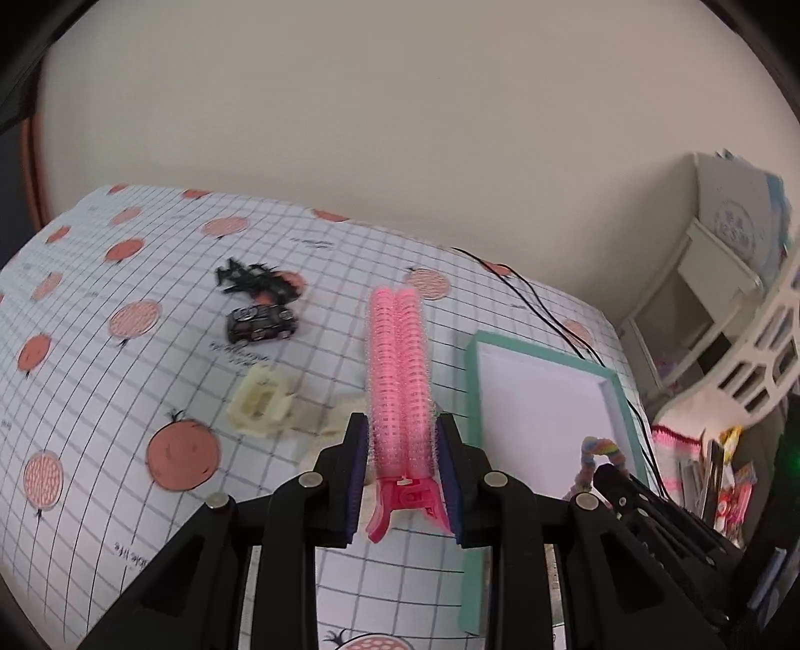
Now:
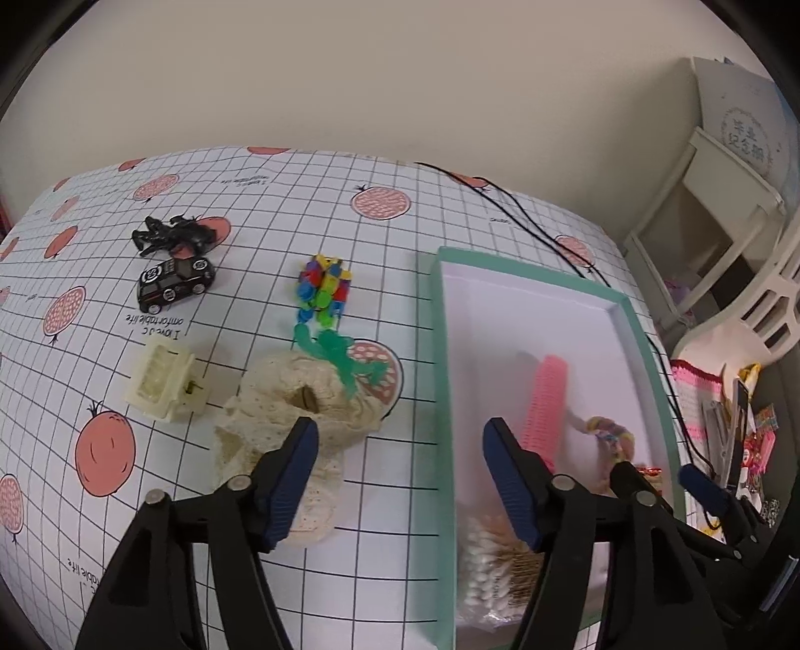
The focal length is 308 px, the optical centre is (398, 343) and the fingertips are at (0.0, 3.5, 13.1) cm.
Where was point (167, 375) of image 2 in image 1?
[266, 402]
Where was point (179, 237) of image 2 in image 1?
[263, 285]
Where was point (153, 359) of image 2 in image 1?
[254, 386]
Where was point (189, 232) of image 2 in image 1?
[272, 283]
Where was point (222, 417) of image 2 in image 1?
[308, 439]
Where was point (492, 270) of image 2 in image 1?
[513, 351]
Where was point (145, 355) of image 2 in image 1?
[248, 382]
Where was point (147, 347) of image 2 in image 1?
[249, 375]
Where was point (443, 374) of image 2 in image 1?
[475, 426]
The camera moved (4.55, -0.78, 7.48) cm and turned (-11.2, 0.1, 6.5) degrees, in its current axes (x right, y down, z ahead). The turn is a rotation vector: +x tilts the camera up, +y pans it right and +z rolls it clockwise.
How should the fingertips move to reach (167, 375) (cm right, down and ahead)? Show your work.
Match in image 1: (266, 402)
Lens distortion: too large to triangulate
Estimated depth ≈ 15.2 cm
Right of the camera ≈ -14.5 cm
Down from the camera ≈ 2.0 cm
From the fingertips = (right, down, depth) - fingertips = (-14.5, 2.0, 15.2) - (0.0, 3.5, 13.1) = (-14.5, -1.5, 2.1) cm
Would the fingertips close on that exact spot? no
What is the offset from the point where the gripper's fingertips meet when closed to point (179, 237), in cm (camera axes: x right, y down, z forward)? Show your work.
Match in image 1: (263, 285)
Lens distortion: too large to triangulate
Estimated depth ≈ 21.3 cm
Right of the camera ≈ -19.7 cm
Down from the camera ≈ -9.6 cm
From the fingertips = (right, down, depth) - fingertips = (-19.7, -9.6, 21.3) - (0.0, 3.5, 13.1) = (-19.7, -13.1, 8.2) cm
Would the fingertips close on that exact spot? no
